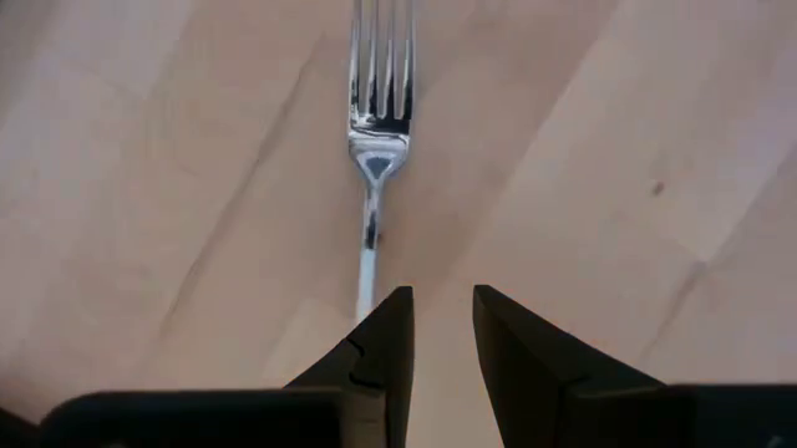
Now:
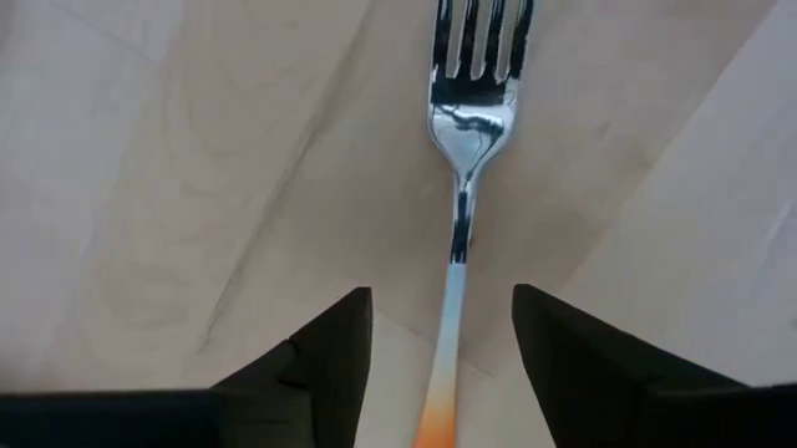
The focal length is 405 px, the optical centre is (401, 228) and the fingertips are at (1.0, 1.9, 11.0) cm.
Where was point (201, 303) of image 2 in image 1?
[164, 292]
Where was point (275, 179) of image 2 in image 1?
[230, 192]
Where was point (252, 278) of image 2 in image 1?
[208, 271]
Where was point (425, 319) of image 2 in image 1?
[345, 299]
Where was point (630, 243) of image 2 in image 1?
[499, 237]
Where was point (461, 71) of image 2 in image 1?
[370, 110]
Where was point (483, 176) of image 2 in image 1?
[389, 183]
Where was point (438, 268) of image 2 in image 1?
[352, 257]
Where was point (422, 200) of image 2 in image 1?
[338, 209]
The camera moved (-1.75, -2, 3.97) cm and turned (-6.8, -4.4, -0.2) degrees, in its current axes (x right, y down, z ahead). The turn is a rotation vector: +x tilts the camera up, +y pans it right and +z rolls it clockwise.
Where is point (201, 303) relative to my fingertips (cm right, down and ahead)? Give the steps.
Match in image 1: (164, 292)
Lens distortion: small
Corrected for the turn = (164, 292) rotated by (6.8, 4.4, 0.2) degrees = (206, 241)
Parallax in y = 241 - 303 = -62 px
Pixels from centre = 241 - 228 = 13 px
Depth = (focal length * move down - pixels from centre * move ahead) / parallax = (405 * (-2) - 13 * 3.97) / (-62) = (-810 - 51.61) / (-62) = -861.61 / (-62) = 13.9 cm
Right of the camera = (x - centre x) * depth / focal length = (201 - 401) * 13.9 / 405 = -6.9 cm
Down from the camera = (y - centre y) * depth / focal length = (303 - 228) * 13.9 / 405 = 2.6 cm
Offset = (right, down, depth) - fingertips = (-6.9, 2.6, 13.9) - (1.0, 1.9, 11.0) = (-7.9, 0.7, 2.9) cm
Would closing now pinch that exact spot? no
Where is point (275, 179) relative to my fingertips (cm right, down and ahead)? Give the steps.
Match in image 1: (230, 192)
Lens distortion: small
Corrected for the turn = (230, 192) rotated by (6.8, 4.4, 0.2) degrees = (263, 144)
Parallax in y = 144 - 179 = -35 px
Pixels from centre = 144 - 228 = -84 px
Depth = (focal length * move down - pixels from centre * move ahead) / parallax = (405 * (-2) - (-84) * 3.97) / (-35) = (-810 - (-333.48)) / (-35) = -476.52 / (-35) = 13.6 cm
Right of the camera = (x - centre x) * depth / focal length = (275 - 401) * 13.6 / 405 = -4.2 cm
Down from the camera = (y - centre y) * depth / focal length = (179 - 228) * 13.6 / 405 = -1.6 cm
Offset = (right, down, depth) - fingertips = (-4.2, -1.6, 13.6) - (1.0, 1.9, 11.0) = (-5.2, -3.5, 2.6) cm
Would closing now pinch that exact spot? no
